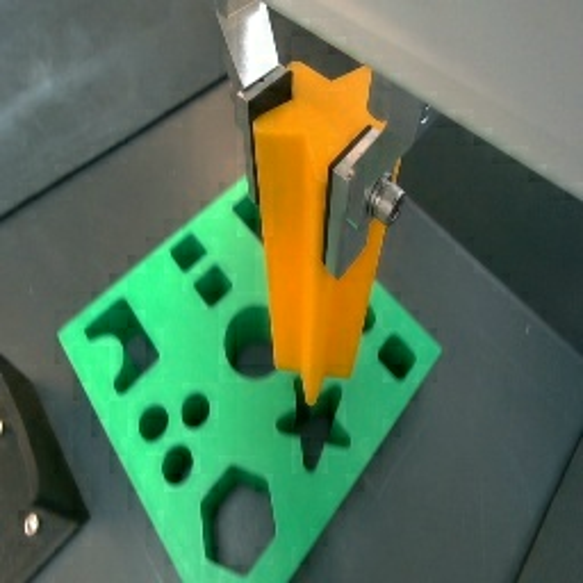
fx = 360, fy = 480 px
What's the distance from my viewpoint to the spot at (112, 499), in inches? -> Measured from the camera, the spot at (112, 499) is 12 in away.
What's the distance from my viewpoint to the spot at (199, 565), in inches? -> Measured from the camera, the spot at (199, 565) is 9 in away.
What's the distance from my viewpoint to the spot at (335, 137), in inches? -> Measured from the camera, the spot at (335, 137) is 5 in away.
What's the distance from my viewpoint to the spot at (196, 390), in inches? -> Measured from the camera, the spot at (196, 390) is 11 in away.
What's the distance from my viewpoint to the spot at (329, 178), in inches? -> Measured from the camera, the spot at (329, 178) is 5 in away.
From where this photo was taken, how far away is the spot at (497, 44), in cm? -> The distance between the lens and the spot at (497, 44) is 6 cm.
